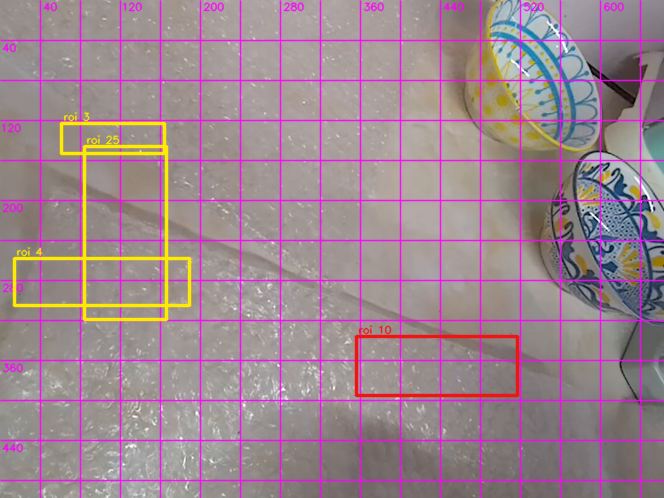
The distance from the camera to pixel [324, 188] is 34.7cm.
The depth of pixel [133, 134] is 28.0cm.
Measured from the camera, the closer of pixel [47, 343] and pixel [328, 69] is pixel [47, 343].
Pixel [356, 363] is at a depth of 32.2cm.
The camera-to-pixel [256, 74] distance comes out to 34.1cm.
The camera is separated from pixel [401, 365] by 34.1cm.
